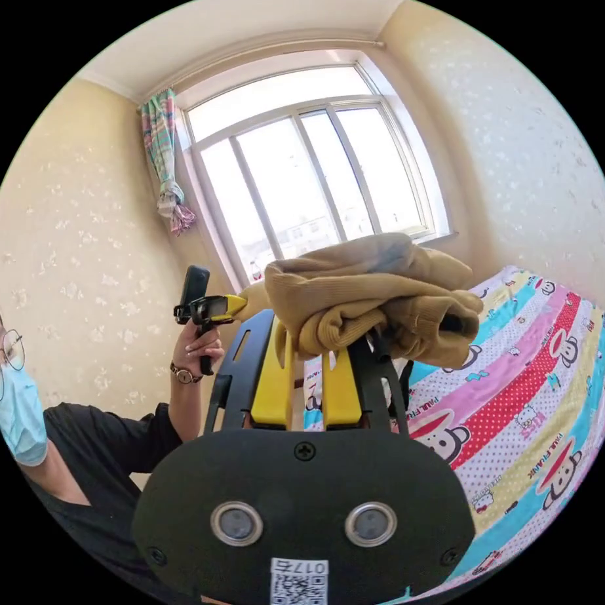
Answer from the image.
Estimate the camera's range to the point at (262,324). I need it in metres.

0.096 metres

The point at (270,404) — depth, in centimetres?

6.1 centimetres

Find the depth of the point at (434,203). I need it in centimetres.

108.0 centimetres

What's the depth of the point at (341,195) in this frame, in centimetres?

113.1 centimetres

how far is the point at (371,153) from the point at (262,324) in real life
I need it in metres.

1.567 metres

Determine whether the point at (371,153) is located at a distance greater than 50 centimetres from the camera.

yes

